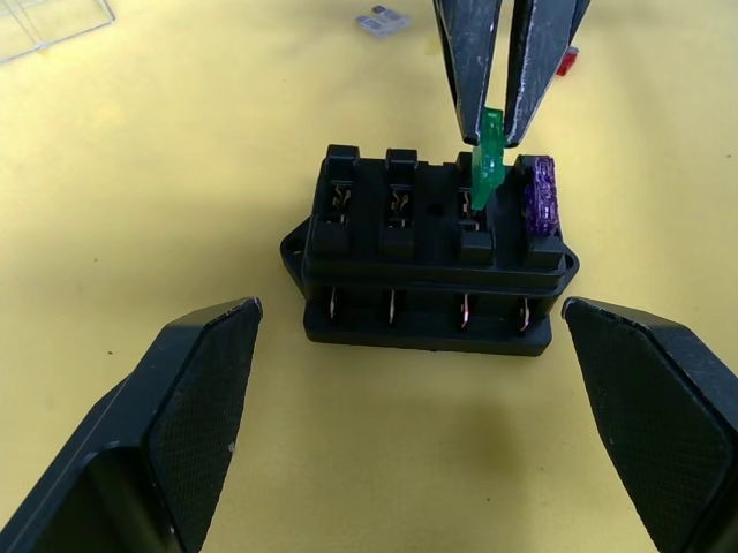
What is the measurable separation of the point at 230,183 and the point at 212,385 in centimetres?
8.9

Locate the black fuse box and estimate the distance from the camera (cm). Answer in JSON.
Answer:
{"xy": [432, 249], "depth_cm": 10.5}

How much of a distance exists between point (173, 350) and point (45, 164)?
12.7 centimetres

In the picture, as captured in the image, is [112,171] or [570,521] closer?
[570,521]

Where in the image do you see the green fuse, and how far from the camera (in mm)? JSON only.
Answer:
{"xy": [488, 160], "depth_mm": 95}

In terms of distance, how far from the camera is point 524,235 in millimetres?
104

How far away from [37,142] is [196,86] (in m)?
0.059

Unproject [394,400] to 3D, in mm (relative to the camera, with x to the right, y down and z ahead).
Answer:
(6, 30, 112)

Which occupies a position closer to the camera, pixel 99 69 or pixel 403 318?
pixel 403 318

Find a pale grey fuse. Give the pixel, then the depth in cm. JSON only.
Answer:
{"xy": [381, 20], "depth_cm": 18.8}

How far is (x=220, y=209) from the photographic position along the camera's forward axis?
0.141 metres

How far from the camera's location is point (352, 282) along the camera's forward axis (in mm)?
107

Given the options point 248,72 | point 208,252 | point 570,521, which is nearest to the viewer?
point 570,521

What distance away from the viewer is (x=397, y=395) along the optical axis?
0.112 metres

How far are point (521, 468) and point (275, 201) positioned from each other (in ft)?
0.331

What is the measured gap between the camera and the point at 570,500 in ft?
0.319

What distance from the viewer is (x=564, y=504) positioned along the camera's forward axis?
0.318 ft

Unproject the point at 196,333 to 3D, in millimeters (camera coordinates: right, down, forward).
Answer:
(-28, 9, 73)

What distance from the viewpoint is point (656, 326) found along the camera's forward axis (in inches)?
2.90

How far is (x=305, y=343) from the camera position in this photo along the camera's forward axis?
120 mm

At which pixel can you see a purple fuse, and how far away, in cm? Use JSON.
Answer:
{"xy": [539, 196], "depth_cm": 10.2}
